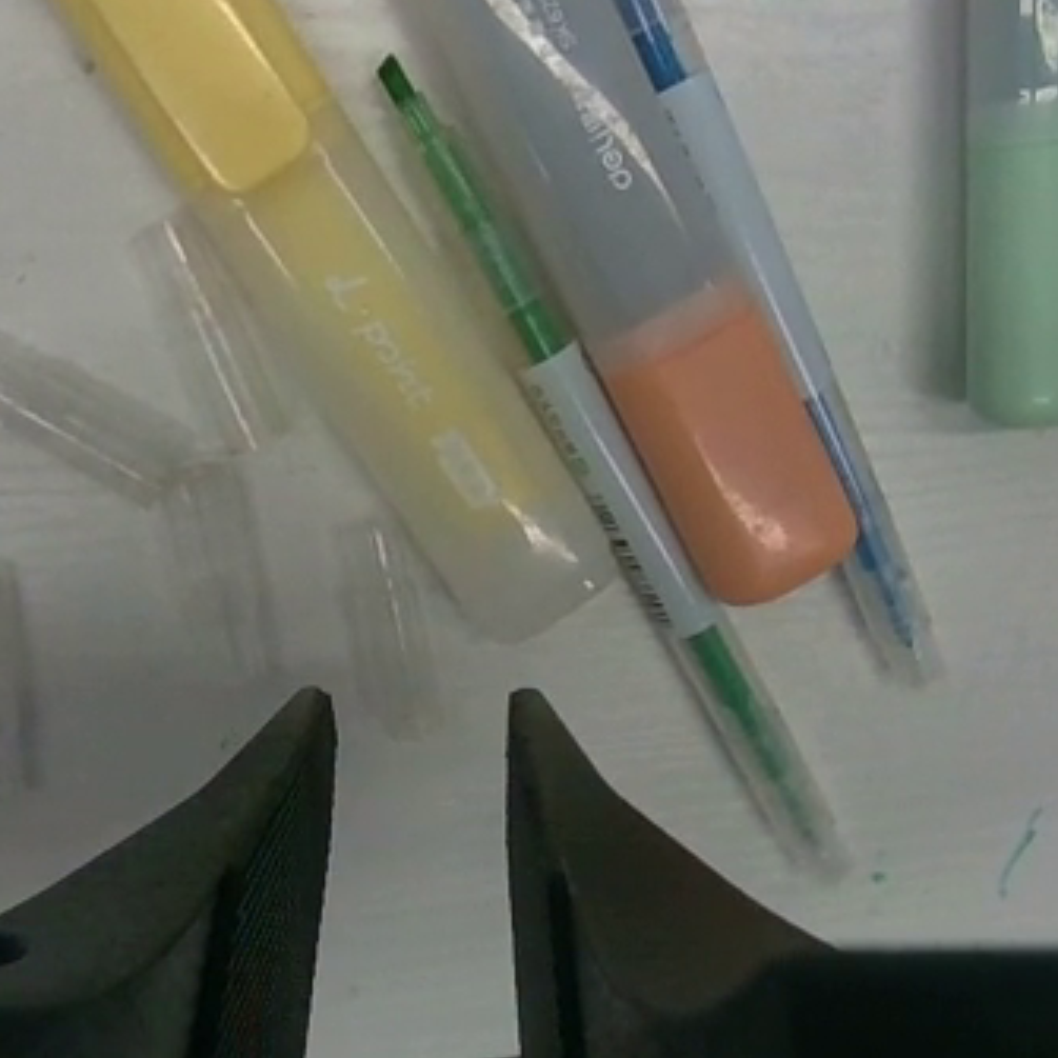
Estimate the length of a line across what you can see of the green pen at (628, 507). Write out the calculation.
Real size ≈ 14.8 cm
Opposite edges: (384, 65), (833, 877)
Size in pixels = √((833 - 384)² + (877 - 65)²) = 928 px
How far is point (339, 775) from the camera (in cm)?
19.4
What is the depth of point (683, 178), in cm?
16.6
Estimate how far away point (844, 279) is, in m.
0.183
